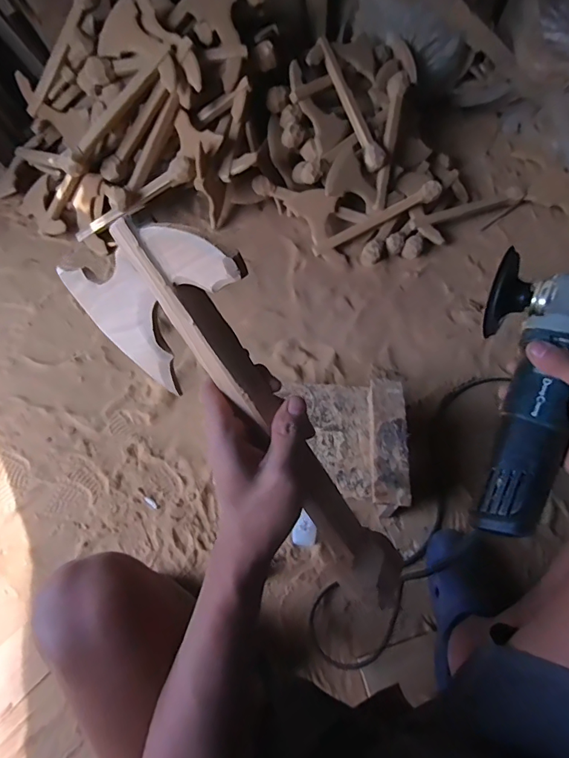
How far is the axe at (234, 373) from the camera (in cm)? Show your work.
Opposite edges: (73, 266), (389, 602)
Actual span ≈ 37.3 cm
Span in the image = √((389 − 73)² + (602 − 266)²) = 461 px
Focal length ≈ 440 px
Depth = focal length × actual span ÷ span in the image = 440 × 37.3 ÷ 461 = 35.6 cm
